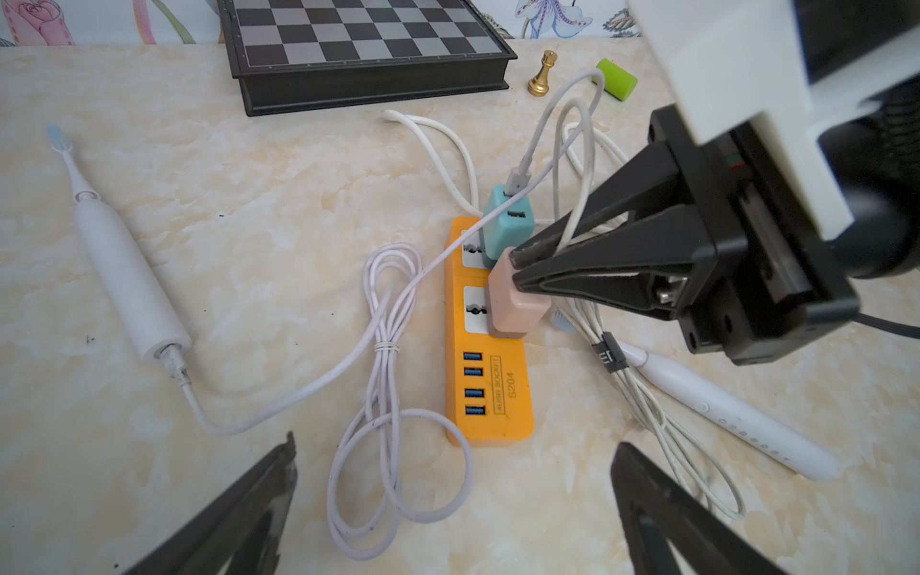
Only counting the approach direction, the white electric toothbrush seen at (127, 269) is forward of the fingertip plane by 129 mm.
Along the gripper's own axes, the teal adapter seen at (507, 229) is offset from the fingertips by 33 mm to the right, 22 mm up and 136 mm forward.
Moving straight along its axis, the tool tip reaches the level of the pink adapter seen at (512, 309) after 95 mm.
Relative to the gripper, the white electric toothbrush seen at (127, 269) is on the left.
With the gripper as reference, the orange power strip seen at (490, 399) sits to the right.
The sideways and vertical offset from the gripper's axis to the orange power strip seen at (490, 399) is 21 mm to the right and 59 mm down.
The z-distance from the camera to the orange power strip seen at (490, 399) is 193 mm.
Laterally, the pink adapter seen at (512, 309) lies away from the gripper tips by 32 mm to the right.
